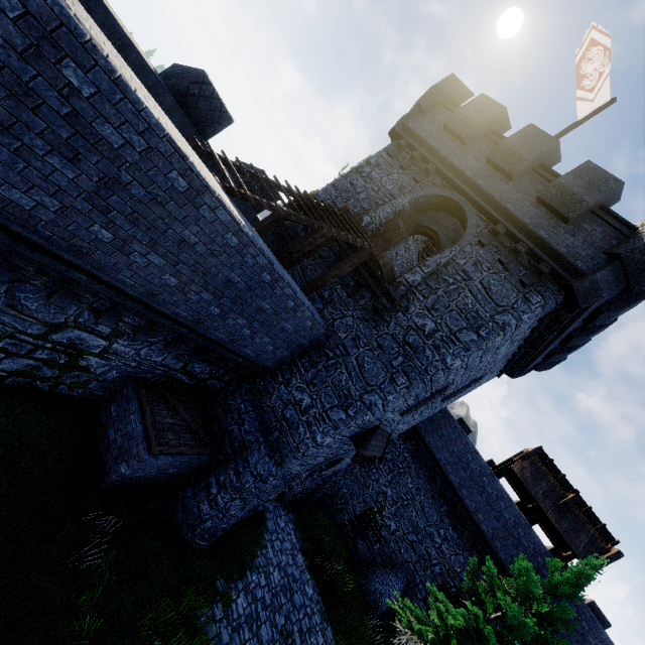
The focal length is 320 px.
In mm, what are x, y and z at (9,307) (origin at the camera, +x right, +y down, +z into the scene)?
(-5799, -271, 5977)

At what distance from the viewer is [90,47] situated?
139 inches

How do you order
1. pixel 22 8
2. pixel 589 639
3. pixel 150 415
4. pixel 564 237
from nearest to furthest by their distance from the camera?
1. pixel 22 8
2. pixel 150 415
3. pixel 564 237
4. pixel 589 639

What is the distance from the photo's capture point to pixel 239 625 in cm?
939

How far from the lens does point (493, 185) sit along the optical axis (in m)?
11.7

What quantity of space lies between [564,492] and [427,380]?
58.0 feet

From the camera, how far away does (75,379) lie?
8.25m

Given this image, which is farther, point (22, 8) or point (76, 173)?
point (76, 173)

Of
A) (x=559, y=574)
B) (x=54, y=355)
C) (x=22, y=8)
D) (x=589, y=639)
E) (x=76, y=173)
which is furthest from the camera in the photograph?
(x=589, y=639)

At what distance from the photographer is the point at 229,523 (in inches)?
398

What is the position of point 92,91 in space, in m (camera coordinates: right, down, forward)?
(-2.72, -2.73, 3.81)

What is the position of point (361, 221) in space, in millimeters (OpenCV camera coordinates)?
(1368, -3570, 11367)

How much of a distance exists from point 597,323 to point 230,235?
526 inches

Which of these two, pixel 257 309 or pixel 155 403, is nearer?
pixel 257 309

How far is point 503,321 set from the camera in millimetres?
10289

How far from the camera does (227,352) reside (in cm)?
976

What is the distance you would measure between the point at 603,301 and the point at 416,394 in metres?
6.98

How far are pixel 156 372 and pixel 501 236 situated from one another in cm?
1222

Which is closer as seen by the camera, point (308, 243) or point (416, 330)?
point (308, 243)

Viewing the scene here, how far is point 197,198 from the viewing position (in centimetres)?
543

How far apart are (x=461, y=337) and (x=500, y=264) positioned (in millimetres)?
2950

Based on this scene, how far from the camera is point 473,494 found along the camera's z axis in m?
20.0

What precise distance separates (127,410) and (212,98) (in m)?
8.47
